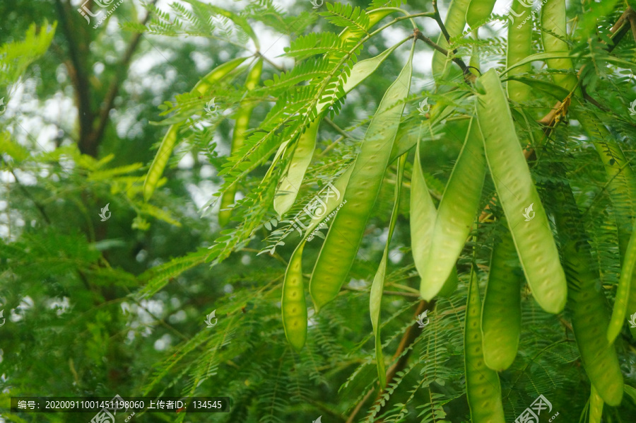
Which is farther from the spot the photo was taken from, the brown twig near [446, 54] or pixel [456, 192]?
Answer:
The farther one is the brown twig near [446, 54].
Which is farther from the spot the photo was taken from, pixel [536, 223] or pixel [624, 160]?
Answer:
The farther one is pixel [624, 160].
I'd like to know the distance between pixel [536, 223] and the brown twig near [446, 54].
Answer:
Estimated: 12.6cm.
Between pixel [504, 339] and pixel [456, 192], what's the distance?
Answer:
Looks like 7.2cm.
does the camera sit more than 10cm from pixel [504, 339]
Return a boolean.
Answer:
True
